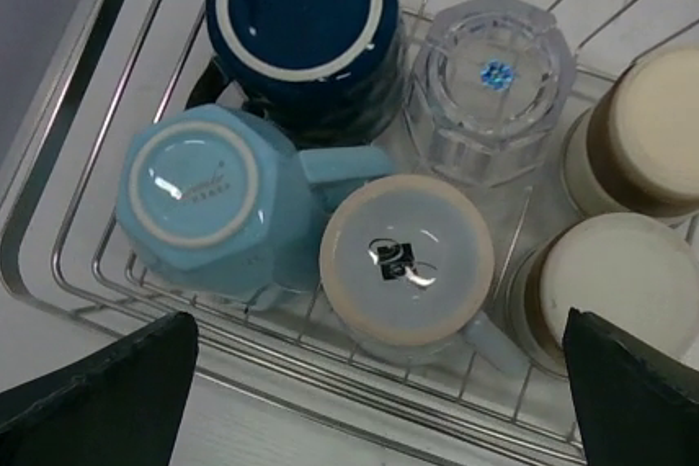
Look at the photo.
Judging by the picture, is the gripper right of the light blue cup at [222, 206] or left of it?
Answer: right
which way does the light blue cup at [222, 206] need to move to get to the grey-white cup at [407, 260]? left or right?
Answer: right
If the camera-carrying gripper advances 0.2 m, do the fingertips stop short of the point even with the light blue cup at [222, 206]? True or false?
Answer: false
